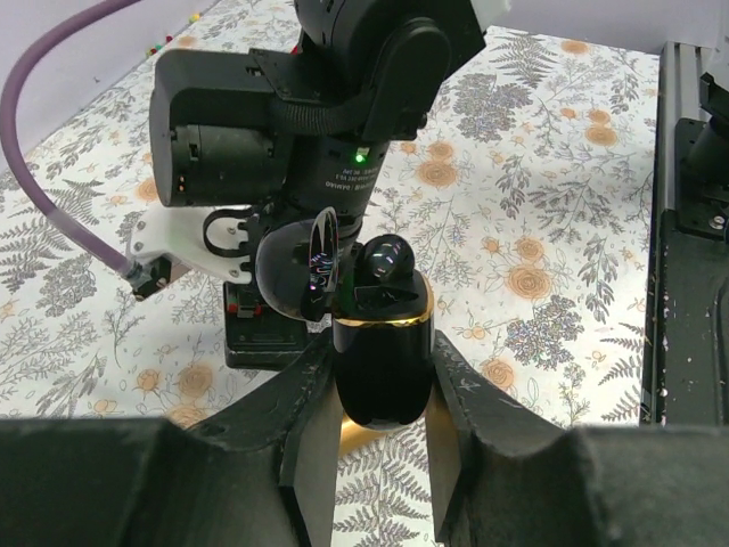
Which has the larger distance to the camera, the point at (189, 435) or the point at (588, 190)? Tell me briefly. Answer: Probably the point at (588, 190).
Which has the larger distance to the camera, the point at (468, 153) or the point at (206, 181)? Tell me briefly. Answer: Probably the point at (468, 153).
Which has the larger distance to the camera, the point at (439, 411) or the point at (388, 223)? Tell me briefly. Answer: Probably the point at (388, 223).
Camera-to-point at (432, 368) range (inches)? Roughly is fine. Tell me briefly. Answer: About 4 inches from the camera.
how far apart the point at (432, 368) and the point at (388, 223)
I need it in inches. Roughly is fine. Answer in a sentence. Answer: It's about 16 inches.
